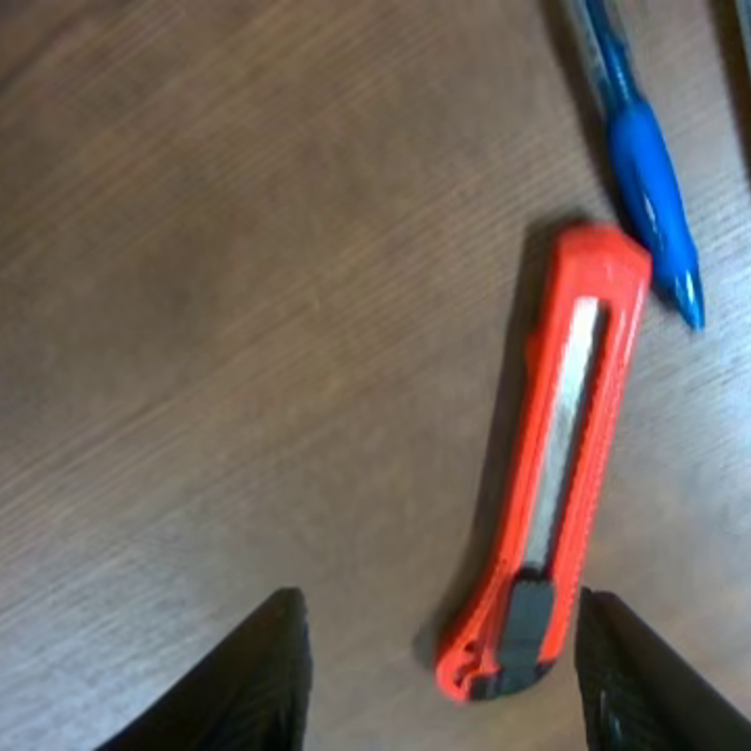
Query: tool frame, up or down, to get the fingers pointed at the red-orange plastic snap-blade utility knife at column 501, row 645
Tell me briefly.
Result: Move down.
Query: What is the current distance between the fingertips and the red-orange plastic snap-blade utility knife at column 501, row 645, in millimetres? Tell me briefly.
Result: Distance is 114mm.
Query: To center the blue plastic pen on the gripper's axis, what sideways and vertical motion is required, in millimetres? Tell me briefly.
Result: Shift 43mm right and 52mm up.
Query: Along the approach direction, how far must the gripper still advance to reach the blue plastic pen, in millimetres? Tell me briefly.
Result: That'd be 84mm.
